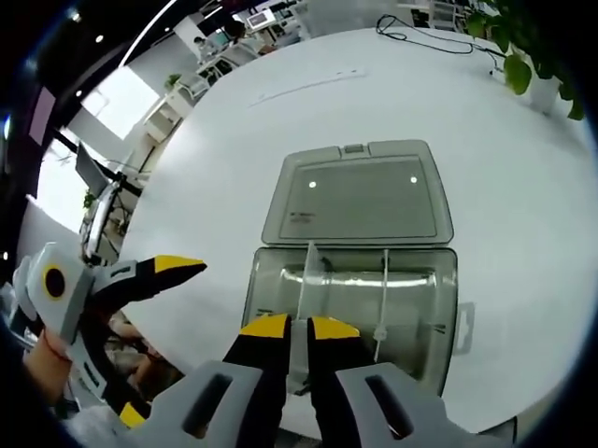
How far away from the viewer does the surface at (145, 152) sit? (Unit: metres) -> about 3.445 m
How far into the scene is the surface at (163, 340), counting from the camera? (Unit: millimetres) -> about 232 mm
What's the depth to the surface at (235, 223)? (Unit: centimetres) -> about 25.7 cm
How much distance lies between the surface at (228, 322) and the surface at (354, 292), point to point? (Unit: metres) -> about 0.146 m
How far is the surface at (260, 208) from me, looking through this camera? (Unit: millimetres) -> about 248 mm
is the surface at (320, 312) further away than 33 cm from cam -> no
